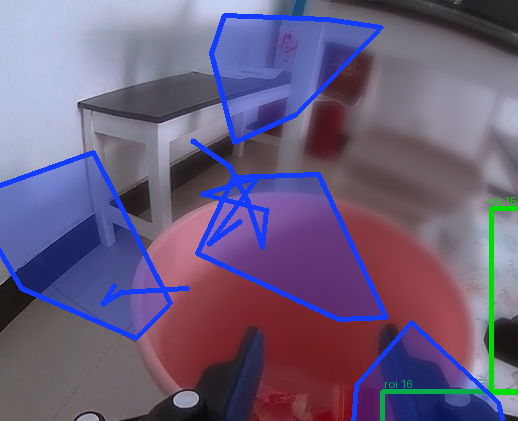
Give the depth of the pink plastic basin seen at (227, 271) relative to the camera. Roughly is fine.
approx. 0.29 metres
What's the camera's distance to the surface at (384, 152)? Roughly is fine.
approx. 0.59 metres
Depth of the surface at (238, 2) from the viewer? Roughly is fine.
approx. 1.25 metres
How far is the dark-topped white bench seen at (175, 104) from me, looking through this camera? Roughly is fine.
approx. 0.79 metres
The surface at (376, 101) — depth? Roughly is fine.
approx. 1.67 metres
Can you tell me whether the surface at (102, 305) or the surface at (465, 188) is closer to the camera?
the surface at (465, 188)
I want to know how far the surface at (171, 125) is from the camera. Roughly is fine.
approx. 0.74 metres
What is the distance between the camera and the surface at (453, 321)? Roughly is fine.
approx. 0.20 metres
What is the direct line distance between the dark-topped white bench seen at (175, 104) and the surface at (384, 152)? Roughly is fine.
approx. 0.49 metres
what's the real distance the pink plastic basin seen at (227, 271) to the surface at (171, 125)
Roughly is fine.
approx. 0.54 metres
